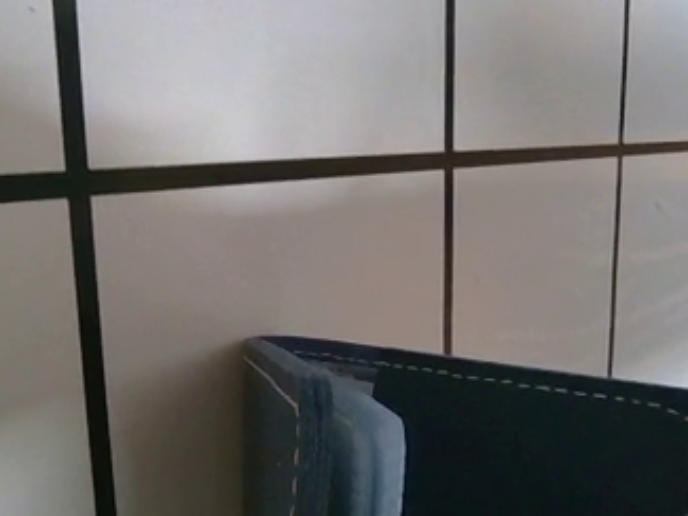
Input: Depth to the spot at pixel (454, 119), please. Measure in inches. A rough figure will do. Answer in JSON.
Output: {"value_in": 8}
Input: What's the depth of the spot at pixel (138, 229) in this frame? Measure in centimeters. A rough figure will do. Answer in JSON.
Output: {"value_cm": 13}
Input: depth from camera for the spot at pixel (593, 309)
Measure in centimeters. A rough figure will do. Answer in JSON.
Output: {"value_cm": 27}
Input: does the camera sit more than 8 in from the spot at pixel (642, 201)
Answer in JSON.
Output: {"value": true}
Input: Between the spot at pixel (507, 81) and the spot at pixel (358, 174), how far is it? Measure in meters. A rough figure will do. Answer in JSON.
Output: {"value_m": 0.06}
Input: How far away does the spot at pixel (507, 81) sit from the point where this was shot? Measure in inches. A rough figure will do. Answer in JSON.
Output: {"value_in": 9}
